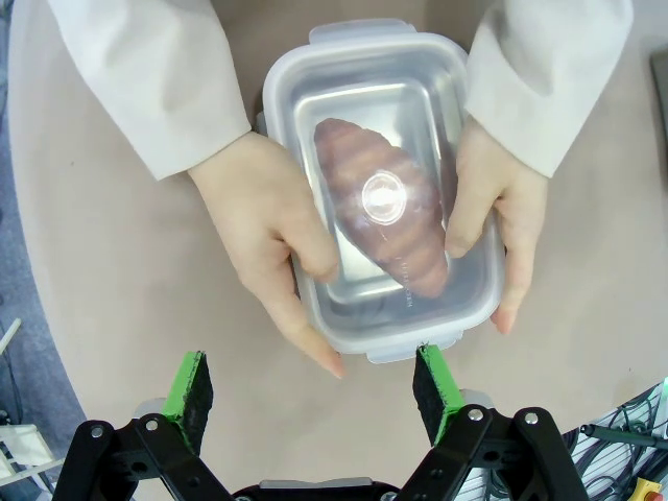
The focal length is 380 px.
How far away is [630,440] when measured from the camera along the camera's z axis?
50.3cm

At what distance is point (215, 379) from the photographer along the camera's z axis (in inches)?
12.08

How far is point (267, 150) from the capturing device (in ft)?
0.623

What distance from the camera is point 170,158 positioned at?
0.585 ft

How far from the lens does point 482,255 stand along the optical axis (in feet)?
0.787

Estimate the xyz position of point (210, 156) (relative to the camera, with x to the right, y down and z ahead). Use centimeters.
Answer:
(-6.4, -5.2, 18.4)

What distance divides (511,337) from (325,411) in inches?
7.15

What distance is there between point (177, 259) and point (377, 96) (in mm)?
199

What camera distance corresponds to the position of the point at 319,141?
250mm

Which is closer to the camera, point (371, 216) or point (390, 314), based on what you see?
point (371, 216)

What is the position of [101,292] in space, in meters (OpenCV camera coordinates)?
(-0.202, 0.032, 0.287)

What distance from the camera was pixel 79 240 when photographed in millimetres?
277

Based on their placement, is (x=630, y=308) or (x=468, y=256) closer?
(x=468, y=256)

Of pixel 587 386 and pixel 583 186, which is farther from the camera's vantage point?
pixel 587 386

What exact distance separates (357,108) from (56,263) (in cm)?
29.3

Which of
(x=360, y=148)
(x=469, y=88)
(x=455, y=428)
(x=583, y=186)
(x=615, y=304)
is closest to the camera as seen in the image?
(x=455, y=428)

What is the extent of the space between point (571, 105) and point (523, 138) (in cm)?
3.5

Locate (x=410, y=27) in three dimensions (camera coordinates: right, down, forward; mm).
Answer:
(61, -180, 256)

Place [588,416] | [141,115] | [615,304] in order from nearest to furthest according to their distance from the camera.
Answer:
1. [141,115]
2. [615,304]
3. [588,416]

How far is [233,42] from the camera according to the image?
255 millimetres

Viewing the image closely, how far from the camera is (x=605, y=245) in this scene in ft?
0.993

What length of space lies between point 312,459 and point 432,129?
1.024 feet

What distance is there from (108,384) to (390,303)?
0.901 feet
